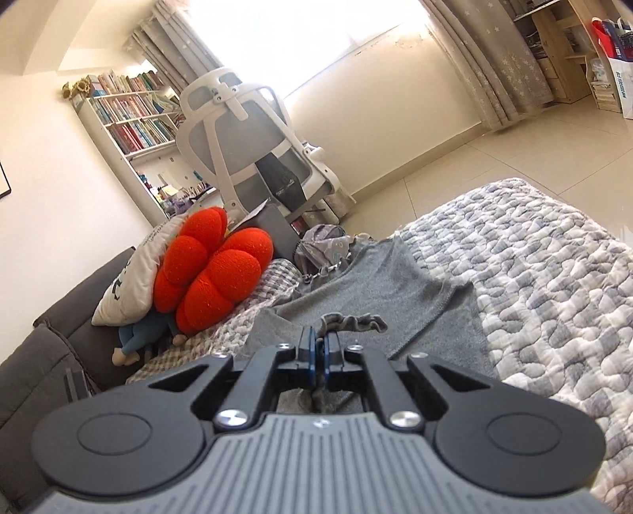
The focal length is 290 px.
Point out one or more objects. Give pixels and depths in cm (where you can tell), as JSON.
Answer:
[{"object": "red flower-shaped cushion", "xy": [210, 265], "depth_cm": 71.0}, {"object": "dark sofa", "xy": [36, 376]}, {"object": "white office chair", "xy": [253, 135], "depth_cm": 109.1}, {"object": "white pillow", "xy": [127, 289], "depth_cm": 70.5}]

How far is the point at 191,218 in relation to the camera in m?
0.753

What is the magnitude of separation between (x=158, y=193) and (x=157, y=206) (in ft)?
0.319

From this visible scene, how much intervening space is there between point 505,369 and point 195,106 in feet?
4.059

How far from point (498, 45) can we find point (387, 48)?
839 mm

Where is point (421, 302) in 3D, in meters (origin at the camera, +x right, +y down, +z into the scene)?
(0.101, 0.040, 0.278)

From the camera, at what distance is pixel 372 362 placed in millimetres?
86

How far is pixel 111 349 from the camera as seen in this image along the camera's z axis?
2.502 ft

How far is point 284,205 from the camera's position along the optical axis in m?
1.171

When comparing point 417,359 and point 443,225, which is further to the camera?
point 443,225

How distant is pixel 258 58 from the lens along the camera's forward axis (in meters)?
1.926

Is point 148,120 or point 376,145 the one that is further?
point 376,145

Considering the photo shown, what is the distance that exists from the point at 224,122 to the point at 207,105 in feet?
0.328

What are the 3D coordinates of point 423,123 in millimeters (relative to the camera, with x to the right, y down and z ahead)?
(790, -1050, 1964)

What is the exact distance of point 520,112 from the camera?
1526 mm

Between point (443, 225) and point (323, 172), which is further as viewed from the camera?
point (323, 172)

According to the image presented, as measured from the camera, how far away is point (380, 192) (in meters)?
2.227

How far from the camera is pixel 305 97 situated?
2.048m
